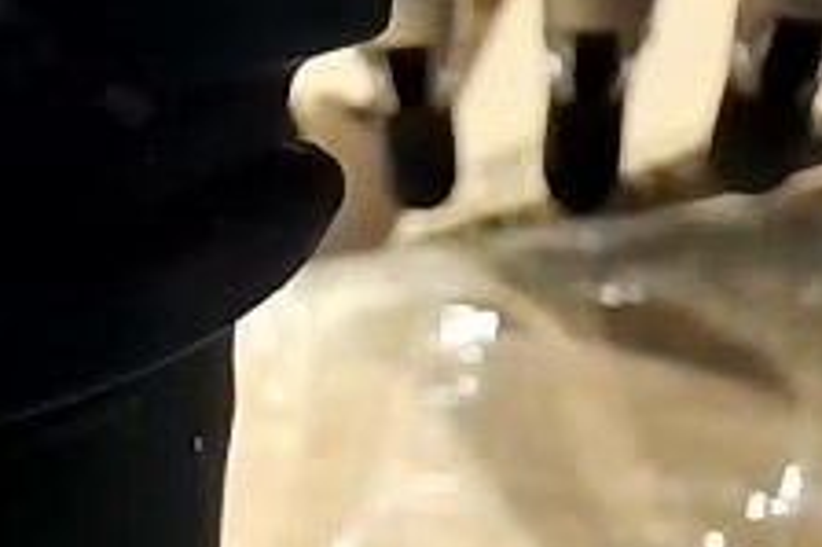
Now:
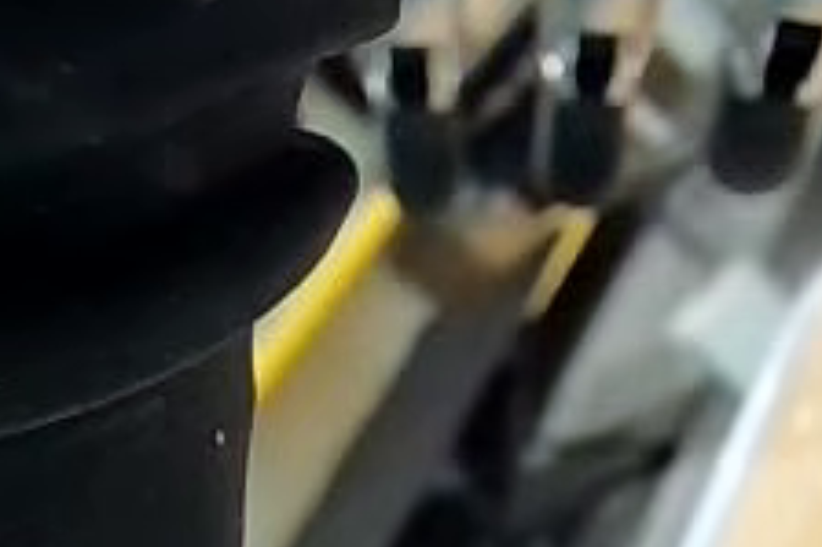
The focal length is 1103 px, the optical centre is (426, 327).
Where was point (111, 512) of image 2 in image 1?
on the gripper
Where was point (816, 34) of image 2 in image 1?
on the gripper
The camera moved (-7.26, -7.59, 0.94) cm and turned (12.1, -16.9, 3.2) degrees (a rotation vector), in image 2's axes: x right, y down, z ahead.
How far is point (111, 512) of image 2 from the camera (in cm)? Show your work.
Same point in image 1: it moves with the camera, so can't triangulate
Depth ≈ 6.9 cm
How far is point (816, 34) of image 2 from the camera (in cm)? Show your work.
Same point in image 1: it moves with the camera, so can't triangulate
Depth ≈ 13.2 cm
